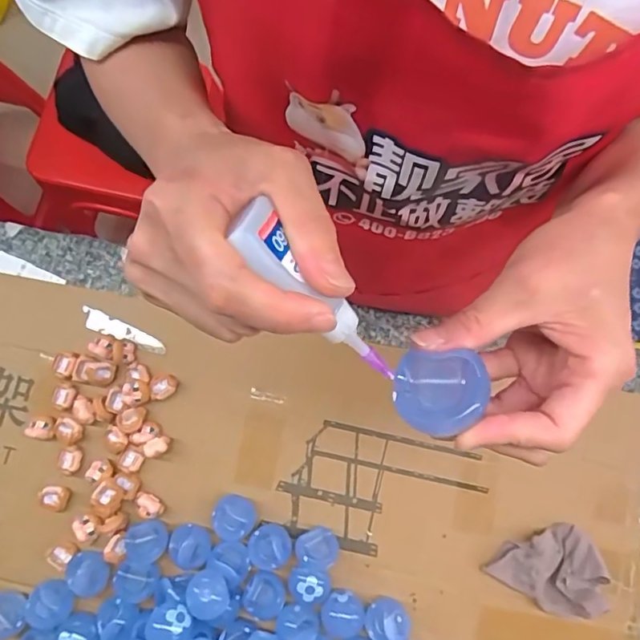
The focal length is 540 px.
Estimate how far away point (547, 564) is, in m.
0.499
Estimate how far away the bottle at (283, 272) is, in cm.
21.4
